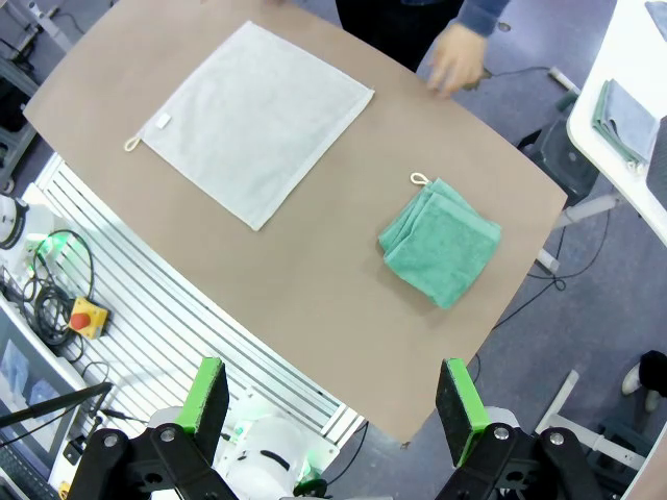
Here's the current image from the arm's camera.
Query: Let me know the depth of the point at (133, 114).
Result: About 68.4 centimeters.
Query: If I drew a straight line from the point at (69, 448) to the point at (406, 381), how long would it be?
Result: About 82.4 centimeters.
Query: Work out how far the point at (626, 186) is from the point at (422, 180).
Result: About 53.7 centimeters.
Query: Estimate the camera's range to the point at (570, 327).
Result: About 154.2 centimeters.
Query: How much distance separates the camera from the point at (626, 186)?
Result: About 69.8 centimeters.
